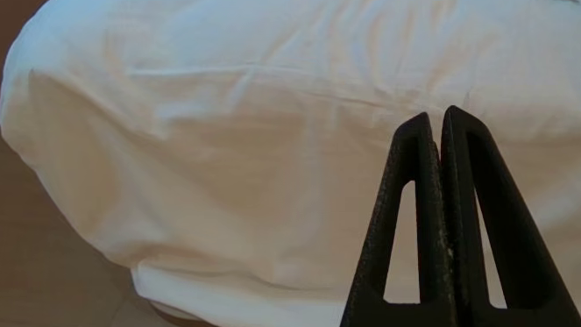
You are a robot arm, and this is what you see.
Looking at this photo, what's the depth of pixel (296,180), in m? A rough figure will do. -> Somewhere near 0.47 metres.
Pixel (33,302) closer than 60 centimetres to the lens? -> No.
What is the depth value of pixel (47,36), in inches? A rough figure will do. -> 20 inches, roughly.
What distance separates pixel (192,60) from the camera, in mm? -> That's 468 millimetres.
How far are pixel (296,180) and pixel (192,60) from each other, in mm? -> roughly 124 millimetres
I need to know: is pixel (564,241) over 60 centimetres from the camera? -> No.
